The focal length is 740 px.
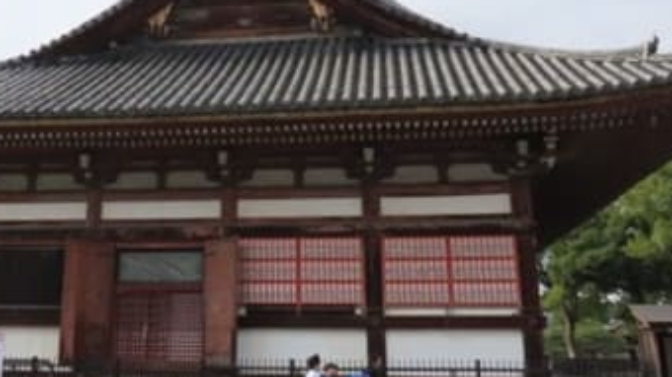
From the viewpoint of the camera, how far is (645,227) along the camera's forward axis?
111ft

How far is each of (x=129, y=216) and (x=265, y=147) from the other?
9.46 ft

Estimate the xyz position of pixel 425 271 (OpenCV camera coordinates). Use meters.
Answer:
(1.51, 1.42, 13.19)

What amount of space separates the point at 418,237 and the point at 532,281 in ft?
6.55

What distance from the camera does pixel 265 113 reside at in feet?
38.5

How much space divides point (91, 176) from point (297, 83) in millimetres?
4253

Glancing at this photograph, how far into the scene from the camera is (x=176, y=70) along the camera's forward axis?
14.8 metres

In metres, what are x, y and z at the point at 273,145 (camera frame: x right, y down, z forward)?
(-1.13, -0.78, 13.17)

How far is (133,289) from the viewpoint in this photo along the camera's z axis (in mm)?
13534

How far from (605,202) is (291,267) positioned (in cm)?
939

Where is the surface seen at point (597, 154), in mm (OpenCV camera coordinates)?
(4818, -650, 14492)

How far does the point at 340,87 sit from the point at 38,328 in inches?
278

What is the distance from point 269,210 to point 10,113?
4834 millimetres

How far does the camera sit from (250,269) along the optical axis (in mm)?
13239

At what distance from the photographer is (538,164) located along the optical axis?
1330cm

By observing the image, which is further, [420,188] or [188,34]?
[188,34]

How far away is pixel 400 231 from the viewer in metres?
13.3

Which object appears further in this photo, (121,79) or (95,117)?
(121,79)

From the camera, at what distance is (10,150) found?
13.4 m

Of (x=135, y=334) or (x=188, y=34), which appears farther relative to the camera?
(x=188, y=34)

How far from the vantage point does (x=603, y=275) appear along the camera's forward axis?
34.1m
